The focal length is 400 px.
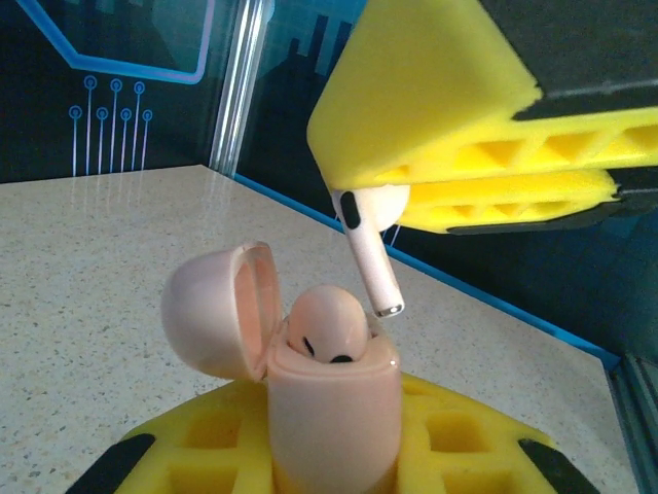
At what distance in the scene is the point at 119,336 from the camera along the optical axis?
31.2 centimetres

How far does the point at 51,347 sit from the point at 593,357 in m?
0.59

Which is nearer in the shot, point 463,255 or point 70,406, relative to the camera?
point 70,406

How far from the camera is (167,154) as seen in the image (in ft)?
2.21

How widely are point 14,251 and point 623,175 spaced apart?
45.0 cm

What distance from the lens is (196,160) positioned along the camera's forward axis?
0.74m

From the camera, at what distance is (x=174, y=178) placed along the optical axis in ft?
2.11

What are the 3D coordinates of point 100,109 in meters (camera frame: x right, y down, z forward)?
(-0.310, -0.185, 0.538)

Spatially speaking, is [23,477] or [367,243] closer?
[367,243]

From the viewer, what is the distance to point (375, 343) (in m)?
0.06

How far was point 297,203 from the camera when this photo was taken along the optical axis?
0.73m

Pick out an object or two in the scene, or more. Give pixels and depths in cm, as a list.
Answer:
- charging case [334,402]: 5.1 cm
- seated earbud [328,321]: 5.9 cm

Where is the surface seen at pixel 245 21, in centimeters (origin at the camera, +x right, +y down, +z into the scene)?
(-14.0, -37.6, 66.3)

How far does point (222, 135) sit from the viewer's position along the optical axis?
2.429ft

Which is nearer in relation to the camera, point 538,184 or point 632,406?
point 538,184

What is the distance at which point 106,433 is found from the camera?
0.24 metres

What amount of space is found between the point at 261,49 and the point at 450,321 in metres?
0.55

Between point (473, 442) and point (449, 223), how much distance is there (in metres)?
0.05
